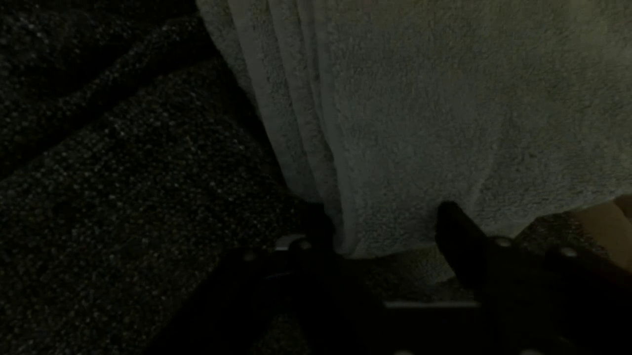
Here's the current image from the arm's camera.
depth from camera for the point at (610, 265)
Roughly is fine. 0.11 m.
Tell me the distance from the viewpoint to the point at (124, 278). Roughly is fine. 0.15 m.
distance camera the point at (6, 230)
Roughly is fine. 0.14 m.
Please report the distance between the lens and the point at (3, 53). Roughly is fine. 0.15 m.
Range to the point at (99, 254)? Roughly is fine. 0.15 m.
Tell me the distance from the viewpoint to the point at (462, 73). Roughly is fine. 0.17 m.
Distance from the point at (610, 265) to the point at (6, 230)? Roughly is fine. 0.22 m.
